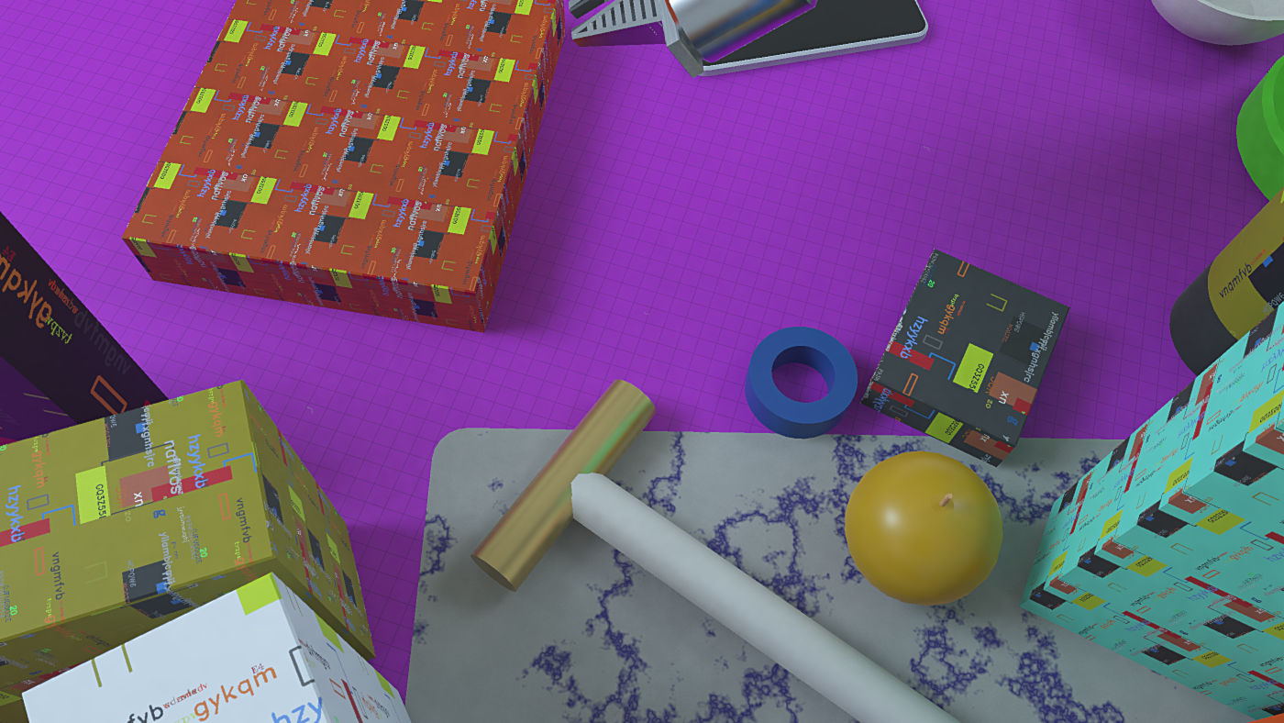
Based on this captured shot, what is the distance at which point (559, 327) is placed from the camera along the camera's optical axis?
0.541 meters

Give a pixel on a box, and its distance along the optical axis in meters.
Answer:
(967, 358), 0.505 meters

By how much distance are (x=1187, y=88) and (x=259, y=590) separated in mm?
611

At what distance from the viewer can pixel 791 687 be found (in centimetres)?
45.9

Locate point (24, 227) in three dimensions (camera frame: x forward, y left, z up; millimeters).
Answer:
(561, 340, 74)

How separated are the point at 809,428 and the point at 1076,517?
12.7 cm

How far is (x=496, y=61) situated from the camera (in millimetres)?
570

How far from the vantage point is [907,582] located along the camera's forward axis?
1.433 ft

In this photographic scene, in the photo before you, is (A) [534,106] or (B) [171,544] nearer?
(B) [171,544]

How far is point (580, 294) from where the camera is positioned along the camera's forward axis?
551 mm

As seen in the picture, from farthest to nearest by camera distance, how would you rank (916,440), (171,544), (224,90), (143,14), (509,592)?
1. (143,14)
2. (224,90)
3. (916,440)
4. (509,592)
5. (171,544)

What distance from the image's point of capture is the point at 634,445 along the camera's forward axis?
511 millimetres

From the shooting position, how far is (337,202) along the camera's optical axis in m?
0.524

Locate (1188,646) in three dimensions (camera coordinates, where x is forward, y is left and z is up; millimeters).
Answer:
(430, -230, -120)

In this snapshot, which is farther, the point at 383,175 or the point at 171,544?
the point at 383,175

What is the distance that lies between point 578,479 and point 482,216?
0.147m

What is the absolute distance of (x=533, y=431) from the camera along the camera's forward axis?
1.682 feet

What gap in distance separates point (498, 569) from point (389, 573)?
0.197 ft
